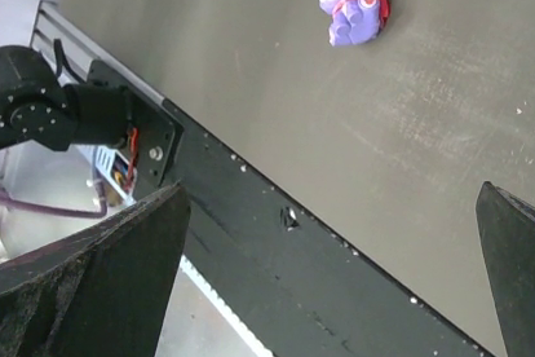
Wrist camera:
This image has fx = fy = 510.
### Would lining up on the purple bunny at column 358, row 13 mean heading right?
Yep.

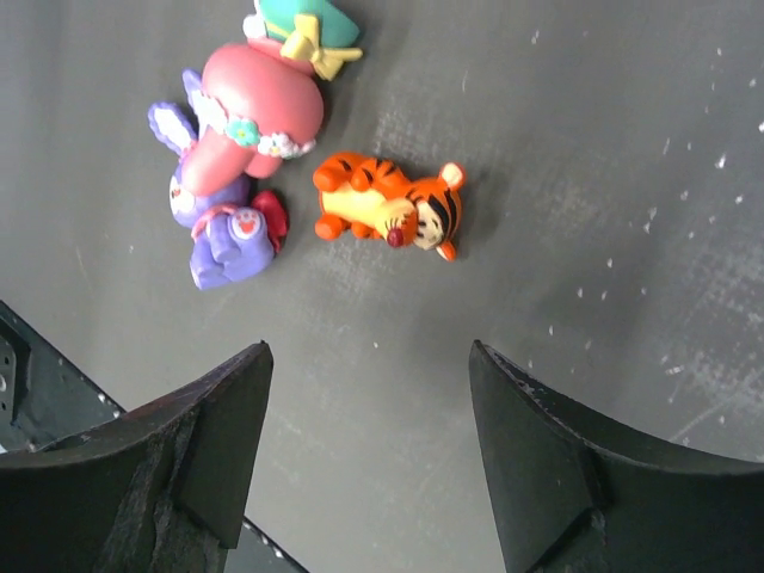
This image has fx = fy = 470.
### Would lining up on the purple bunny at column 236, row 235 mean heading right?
Nope.

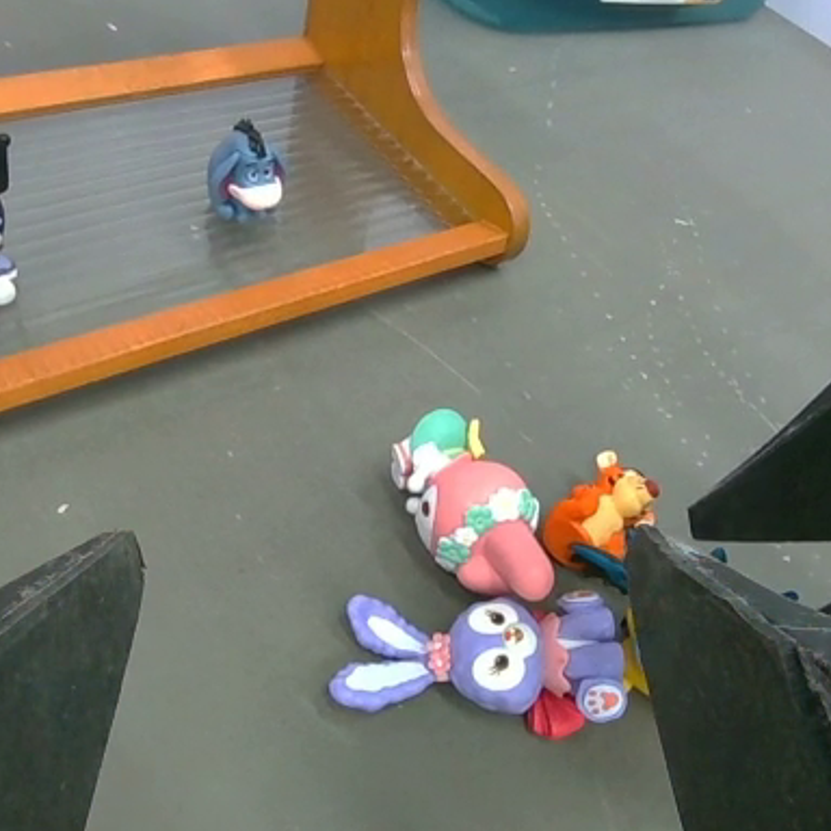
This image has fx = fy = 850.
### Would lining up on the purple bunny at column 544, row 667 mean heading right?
Yep.

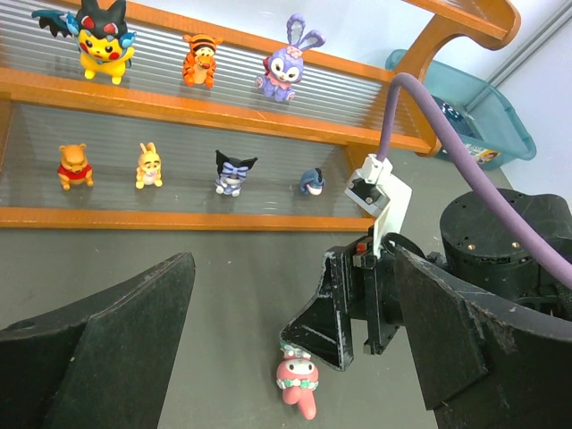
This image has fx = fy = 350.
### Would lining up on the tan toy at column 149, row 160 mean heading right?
Nope.

